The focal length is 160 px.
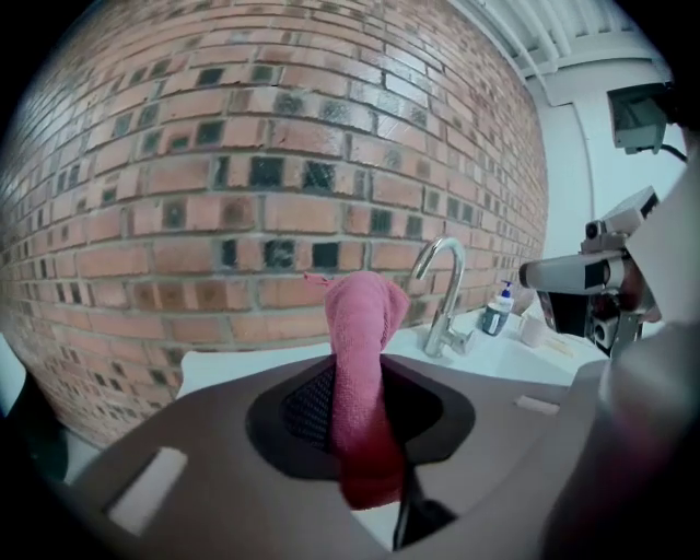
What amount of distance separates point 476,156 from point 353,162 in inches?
15.30

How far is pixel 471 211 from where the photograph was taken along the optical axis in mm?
373

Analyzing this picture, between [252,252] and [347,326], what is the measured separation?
0.667ft

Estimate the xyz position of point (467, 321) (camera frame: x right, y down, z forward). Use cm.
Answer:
(36.5, 13.9, 45.1)

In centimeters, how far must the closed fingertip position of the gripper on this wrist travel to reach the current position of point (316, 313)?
19.1

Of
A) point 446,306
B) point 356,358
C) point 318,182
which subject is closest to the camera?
point 356,358

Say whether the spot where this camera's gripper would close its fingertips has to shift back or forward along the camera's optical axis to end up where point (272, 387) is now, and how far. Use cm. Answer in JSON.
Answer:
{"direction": "back", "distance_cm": 5.2}

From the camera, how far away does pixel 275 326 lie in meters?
0.27

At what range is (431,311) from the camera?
1.324 feet

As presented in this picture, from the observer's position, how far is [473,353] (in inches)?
13.63

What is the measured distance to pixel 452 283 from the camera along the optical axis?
0.30m

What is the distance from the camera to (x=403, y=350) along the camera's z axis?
13.38 inches

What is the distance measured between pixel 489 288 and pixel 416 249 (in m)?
0.43

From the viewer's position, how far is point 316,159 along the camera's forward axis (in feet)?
0.72

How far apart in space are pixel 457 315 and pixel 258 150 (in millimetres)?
622

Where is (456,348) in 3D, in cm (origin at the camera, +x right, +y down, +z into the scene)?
(21.3, 14.5, 28.8)

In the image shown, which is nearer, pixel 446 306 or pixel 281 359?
pixel 281 359

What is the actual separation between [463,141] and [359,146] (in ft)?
1.04

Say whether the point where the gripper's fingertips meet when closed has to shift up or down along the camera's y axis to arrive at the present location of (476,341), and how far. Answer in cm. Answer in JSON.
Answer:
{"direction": "down", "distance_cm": 13.1}

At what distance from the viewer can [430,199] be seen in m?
0.31

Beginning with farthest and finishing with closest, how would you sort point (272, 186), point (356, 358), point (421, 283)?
point (421, 283)
point (272, 186)
point (356, 358)

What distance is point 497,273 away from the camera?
51.3 centimetres

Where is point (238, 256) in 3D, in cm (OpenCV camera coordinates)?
(-16.8, -3.1, 21.7)

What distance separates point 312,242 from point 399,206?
17.6 cm

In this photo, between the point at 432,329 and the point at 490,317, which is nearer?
the point at 432,329

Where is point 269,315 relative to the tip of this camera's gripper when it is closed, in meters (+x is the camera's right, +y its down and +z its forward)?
(-0.146, 0.011, 0.147)

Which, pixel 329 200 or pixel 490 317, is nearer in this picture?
pixel 329 200
